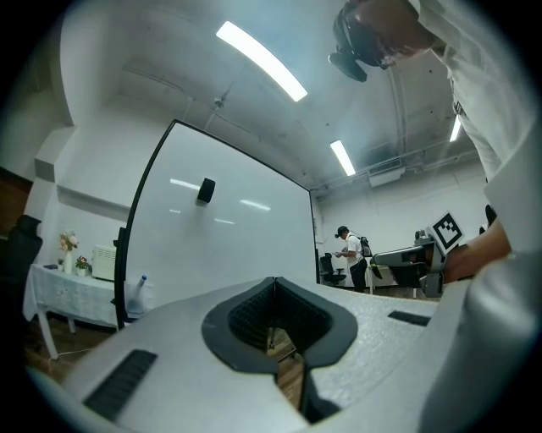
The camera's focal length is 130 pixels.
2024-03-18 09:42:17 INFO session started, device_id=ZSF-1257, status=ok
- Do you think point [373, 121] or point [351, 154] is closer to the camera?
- Point [373, 121].
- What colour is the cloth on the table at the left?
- White
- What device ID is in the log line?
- The device ID is ZSF-1257.
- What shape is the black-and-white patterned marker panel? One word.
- Square
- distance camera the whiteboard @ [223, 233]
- 0.59m.
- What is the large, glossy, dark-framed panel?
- A whiteboard
